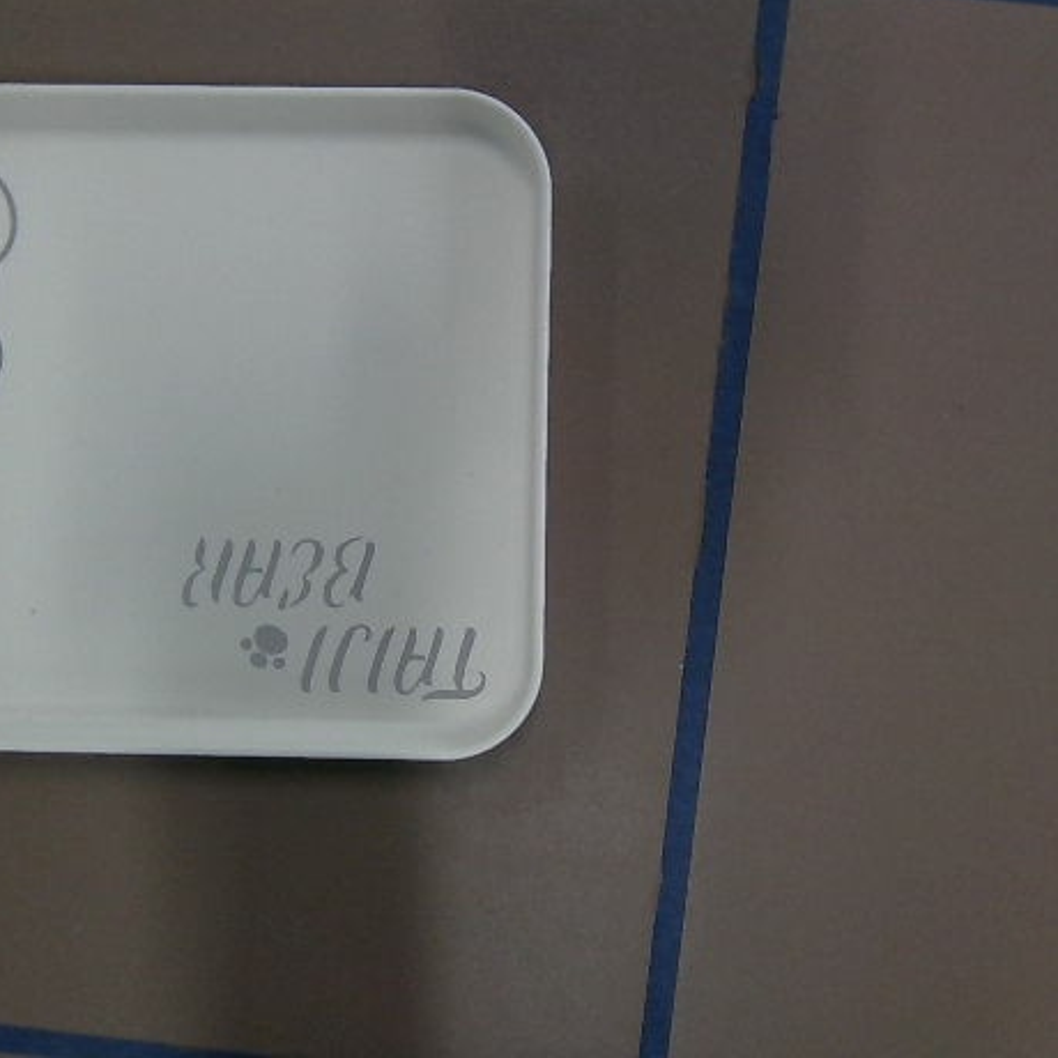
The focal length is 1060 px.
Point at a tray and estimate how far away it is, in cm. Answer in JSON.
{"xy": [169, 373], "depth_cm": 36.3}
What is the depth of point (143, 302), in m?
0.362
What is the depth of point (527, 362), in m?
0.361
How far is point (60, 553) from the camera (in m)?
0.365
